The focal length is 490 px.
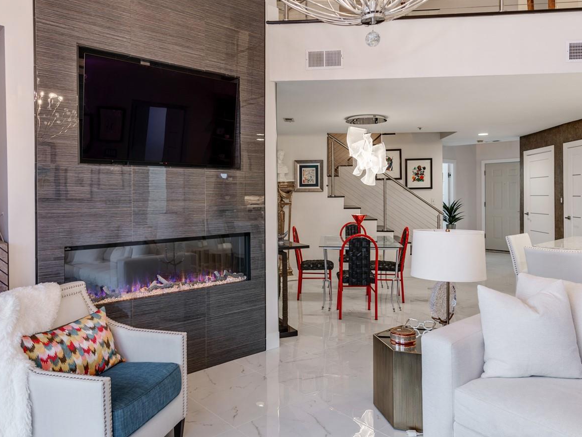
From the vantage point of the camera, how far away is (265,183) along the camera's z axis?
4106 millimetres

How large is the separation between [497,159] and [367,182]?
675cm

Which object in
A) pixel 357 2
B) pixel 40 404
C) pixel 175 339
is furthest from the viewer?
pixel 357 2

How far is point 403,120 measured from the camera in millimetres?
6923

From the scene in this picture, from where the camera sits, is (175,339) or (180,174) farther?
(180,174)

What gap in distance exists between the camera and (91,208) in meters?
3.13

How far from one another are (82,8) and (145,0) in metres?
0.45

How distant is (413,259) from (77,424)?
169 cm

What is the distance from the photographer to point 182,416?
102 inches

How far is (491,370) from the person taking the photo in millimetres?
2253

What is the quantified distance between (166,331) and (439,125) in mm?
5786

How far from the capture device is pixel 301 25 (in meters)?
4.25

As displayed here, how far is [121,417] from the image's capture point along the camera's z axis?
2057mm

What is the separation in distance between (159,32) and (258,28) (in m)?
0.93

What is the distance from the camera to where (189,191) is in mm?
3619

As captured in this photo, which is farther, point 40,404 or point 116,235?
point 116,235

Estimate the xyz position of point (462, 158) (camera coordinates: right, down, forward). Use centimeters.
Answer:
(402, -141, 1135)

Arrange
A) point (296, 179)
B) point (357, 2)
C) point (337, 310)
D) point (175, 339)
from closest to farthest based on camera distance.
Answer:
point (175, 339), point (357, 2), point (337, 310), point (296, 179)

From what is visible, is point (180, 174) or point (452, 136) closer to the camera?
point (180, 174)

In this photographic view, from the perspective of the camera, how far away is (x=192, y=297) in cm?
366

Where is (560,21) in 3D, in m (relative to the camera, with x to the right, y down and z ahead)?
(2.33, -1.71, 4.18)

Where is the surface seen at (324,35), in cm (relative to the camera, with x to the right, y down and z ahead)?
(30, -161, 427)

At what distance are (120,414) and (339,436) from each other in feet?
3.91
